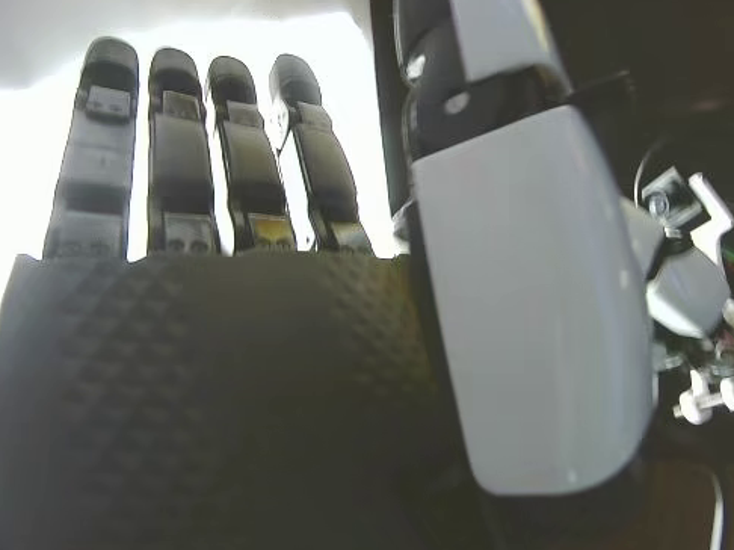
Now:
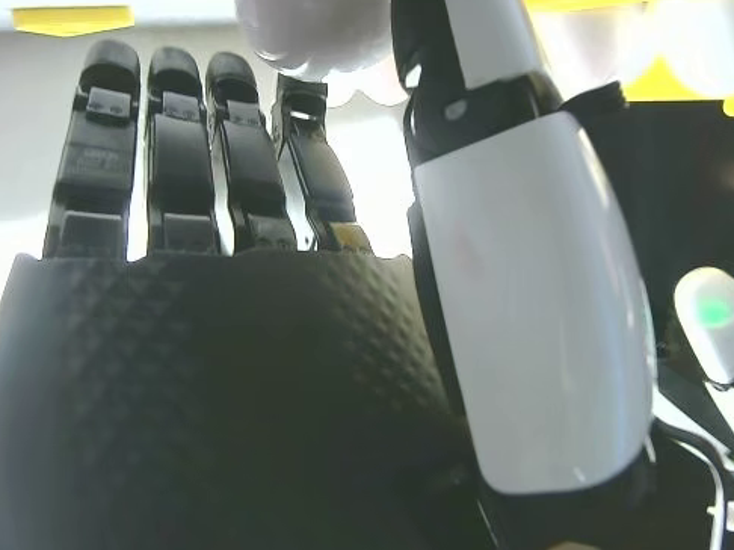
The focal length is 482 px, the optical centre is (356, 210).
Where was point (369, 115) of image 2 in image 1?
[325, 6]
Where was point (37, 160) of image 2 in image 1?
out of view
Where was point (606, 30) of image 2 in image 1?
out of view
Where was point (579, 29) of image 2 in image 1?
out of view
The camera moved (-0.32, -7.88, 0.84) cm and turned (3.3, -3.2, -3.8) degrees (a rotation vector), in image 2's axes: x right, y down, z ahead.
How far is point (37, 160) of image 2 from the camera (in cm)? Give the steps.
Same point in image 1: out of view, so can't triangulate
Estimated depth ≈ 31.6 cm
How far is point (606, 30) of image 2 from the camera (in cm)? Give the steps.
Same point in image 1: out of view, so can't triangulate
Estimated depth ≈ 16.5 cm
